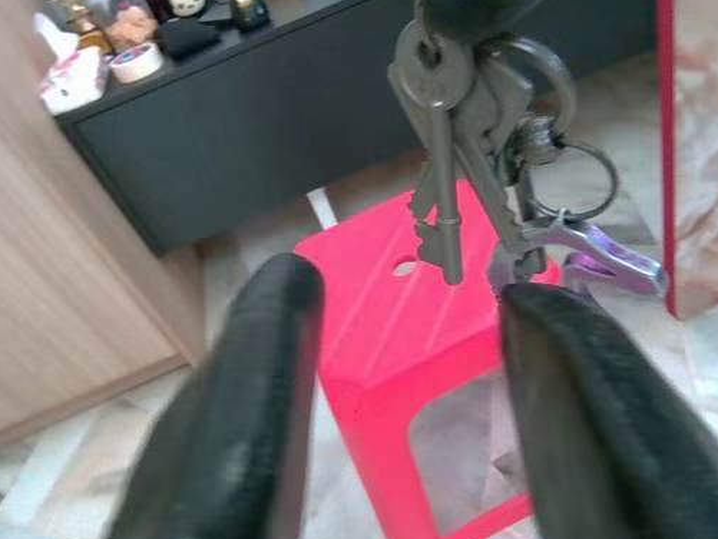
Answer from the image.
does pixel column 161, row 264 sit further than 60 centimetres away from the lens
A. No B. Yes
B. Yes
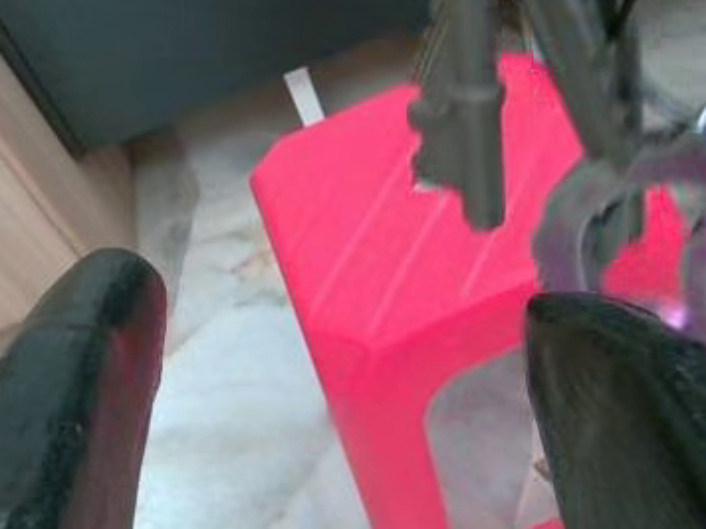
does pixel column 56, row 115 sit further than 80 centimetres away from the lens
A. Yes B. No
A. Yes
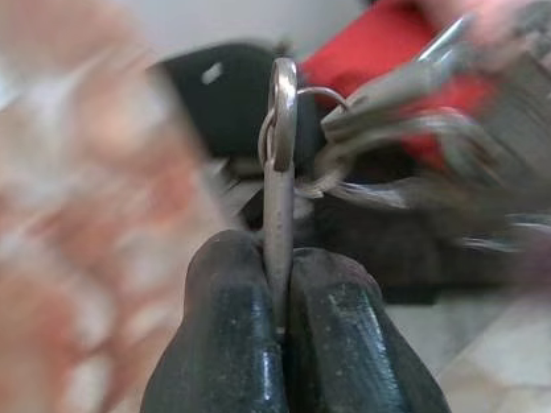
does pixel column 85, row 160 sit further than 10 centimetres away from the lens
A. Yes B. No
A. Yes
